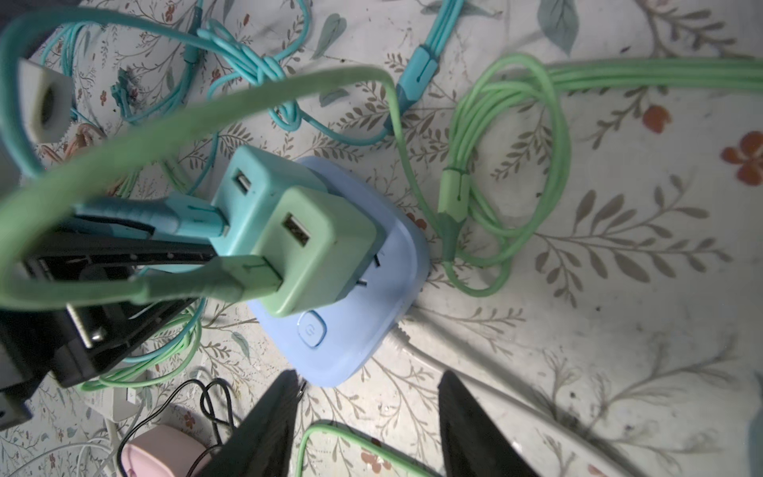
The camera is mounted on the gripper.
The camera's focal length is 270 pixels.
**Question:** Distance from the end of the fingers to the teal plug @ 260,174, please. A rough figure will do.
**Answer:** My estimate: 3 inches.

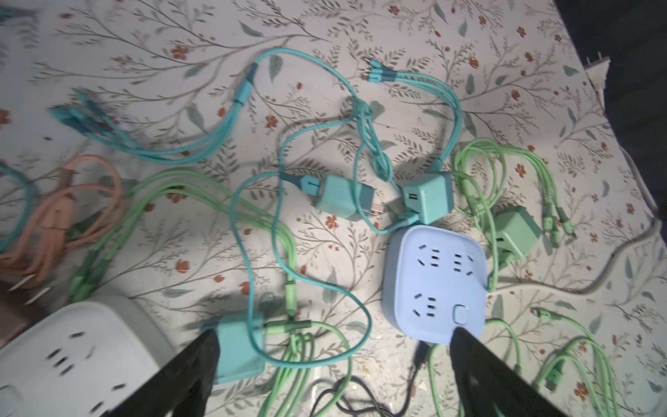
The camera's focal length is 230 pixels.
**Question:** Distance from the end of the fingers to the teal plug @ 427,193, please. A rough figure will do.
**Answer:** My estimate: 7 inches.

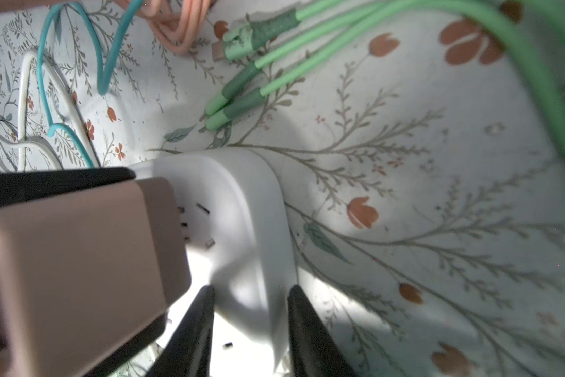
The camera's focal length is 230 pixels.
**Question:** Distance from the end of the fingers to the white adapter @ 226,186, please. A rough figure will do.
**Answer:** My estimate: 2 inches.

